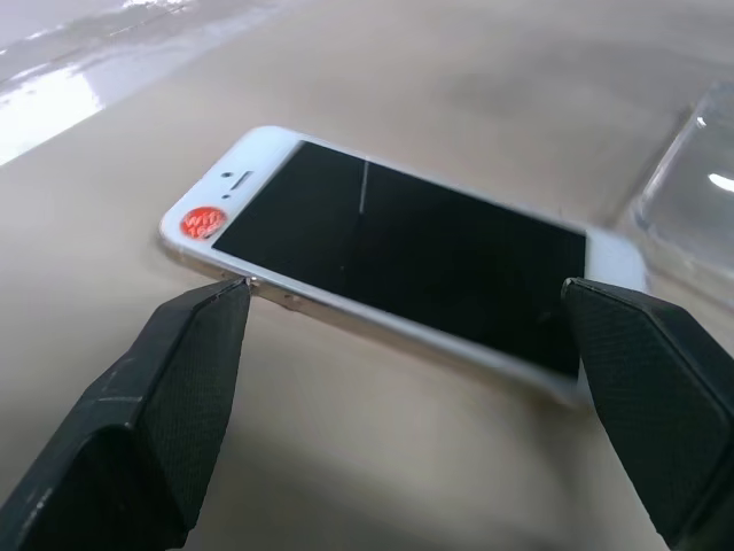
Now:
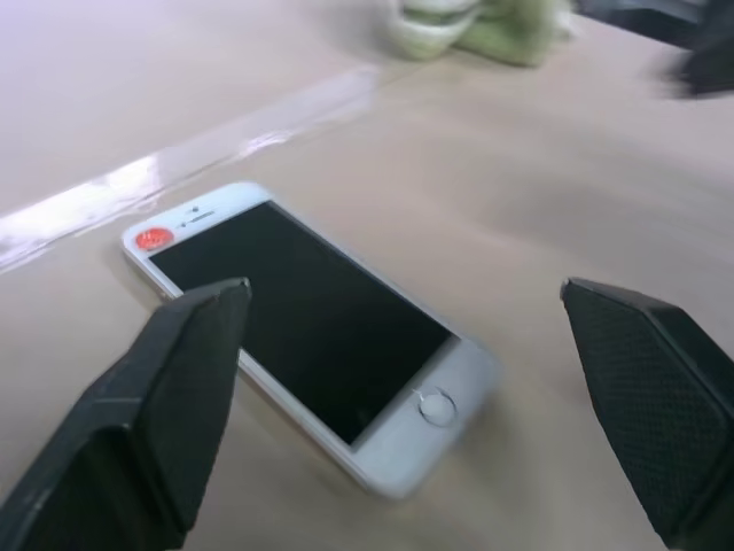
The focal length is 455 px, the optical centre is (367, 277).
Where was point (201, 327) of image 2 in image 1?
on the gripper
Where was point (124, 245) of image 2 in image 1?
moved
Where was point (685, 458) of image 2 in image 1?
on the gripper
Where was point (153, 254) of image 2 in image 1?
moved
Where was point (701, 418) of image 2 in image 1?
on the gripper
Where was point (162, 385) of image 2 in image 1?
on the gripper
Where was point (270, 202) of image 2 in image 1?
moved
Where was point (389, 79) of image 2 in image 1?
out of view
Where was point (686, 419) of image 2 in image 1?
on the gripper
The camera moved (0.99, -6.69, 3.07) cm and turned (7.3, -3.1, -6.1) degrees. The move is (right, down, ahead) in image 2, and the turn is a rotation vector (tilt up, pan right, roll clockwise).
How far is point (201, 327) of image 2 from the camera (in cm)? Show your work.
Same point in image 1: it moves with the camera, so can't triangulate
Estimated depth ≈ 7.3 cm
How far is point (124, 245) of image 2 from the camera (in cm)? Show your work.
Same point in image 1: it moved, so can't triangulate
Estimated depth ≈ 15.4 cm
